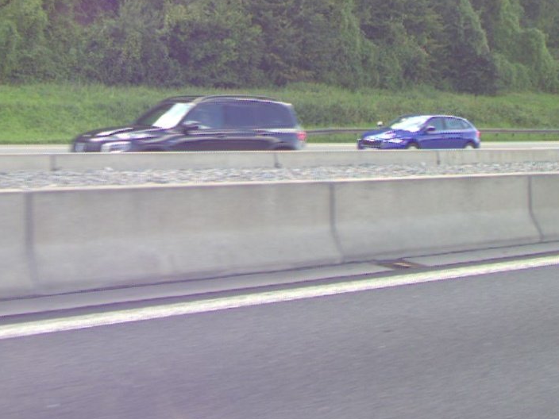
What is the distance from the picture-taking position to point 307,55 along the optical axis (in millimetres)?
60097

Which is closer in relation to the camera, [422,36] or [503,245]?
[503,245]

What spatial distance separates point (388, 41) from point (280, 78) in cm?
1231

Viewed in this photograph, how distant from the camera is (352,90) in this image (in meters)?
55.5

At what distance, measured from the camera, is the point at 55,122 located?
35068 mm

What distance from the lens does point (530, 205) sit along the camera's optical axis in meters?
11.1

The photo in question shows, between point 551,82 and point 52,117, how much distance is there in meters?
61.5

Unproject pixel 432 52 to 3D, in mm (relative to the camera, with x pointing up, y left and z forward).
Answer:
(13405, -13272, 71788)

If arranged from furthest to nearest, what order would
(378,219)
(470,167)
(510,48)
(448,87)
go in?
1. (510,48)
2. (448,87)
3. (470,167)
4. (378,219)

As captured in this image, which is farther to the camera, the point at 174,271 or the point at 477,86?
the point at 477,86

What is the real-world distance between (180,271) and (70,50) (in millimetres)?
42644

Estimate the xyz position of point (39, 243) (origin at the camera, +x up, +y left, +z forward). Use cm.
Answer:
(-30, 202, 646)

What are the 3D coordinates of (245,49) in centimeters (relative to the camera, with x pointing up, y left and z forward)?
(1117, 241, 5674)

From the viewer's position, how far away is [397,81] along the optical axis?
69.2m

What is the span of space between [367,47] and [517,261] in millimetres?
59477

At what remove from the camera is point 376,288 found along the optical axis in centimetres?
717

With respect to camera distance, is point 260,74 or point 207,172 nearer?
point 207,172

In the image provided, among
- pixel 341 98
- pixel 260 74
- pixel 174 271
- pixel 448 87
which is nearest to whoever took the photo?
pixel 174 271

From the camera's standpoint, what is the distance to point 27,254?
21.1 ft

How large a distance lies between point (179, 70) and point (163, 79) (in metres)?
1.27

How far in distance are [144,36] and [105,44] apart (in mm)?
2724

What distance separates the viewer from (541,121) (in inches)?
2518

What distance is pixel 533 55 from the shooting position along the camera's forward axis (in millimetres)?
82456
